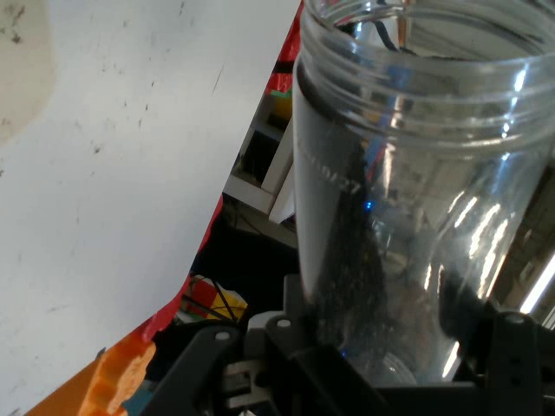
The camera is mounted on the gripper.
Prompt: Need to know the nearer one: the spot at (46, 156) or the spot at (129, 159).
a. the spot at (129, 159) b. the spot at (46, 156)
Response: b

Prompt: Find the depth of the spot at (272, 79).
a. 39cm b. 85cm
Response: b

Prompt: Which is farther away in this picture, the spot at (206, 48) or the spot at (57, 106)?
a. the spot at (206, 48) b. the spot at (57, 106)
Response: a

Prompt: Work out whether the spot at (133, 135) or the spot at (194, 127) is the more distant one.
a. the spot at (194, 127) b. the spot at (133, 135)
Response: a

